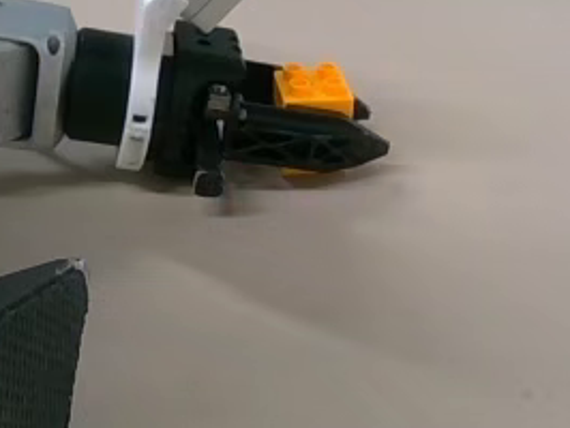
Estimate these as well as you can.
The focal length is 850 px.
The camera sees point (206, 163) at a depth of 35.1 centimeters.
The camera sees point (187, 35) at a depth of 34.5 centimeters.
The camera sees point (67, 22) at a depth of 33.8 centimeters.
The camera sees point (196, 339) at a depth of 30.2 centimeters.
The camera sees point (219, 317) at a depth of 31.1 centimeters.
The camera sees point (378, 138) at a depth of 38.3 centimeters.
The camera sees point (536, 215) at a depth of 37.2 centimeters.
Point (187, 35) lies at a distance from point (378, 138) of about 9.8 centimeters.
